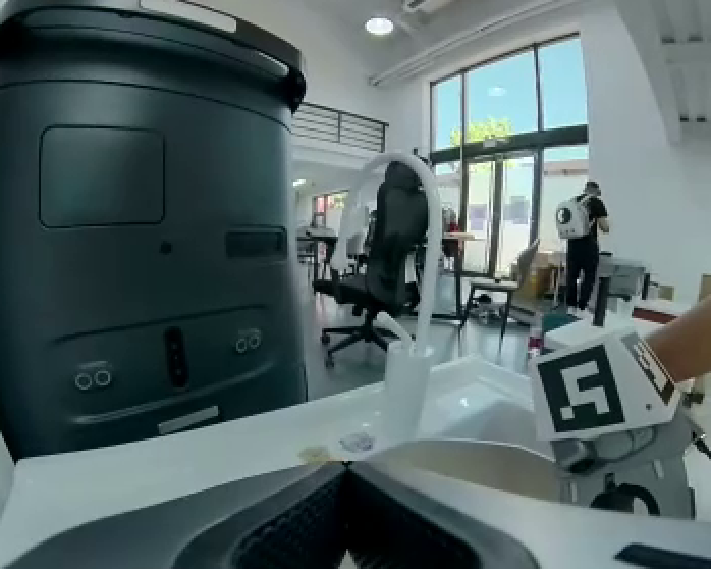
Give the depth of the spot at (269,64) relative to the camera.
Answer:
~0.43m
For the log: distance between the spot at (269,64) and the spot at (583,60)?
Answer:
~5.05m
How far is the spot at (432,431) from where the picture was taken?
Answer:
~0.37m
